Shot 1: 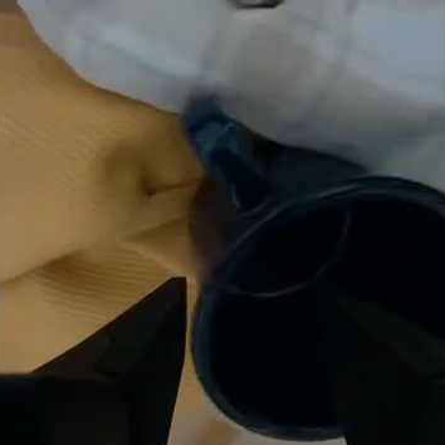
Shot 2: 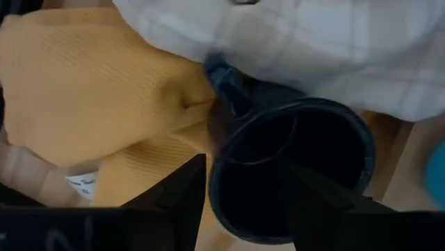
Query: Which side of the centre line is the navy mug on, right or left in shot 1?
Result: Right
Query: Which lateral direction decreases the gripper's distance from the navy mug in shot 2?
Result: Right
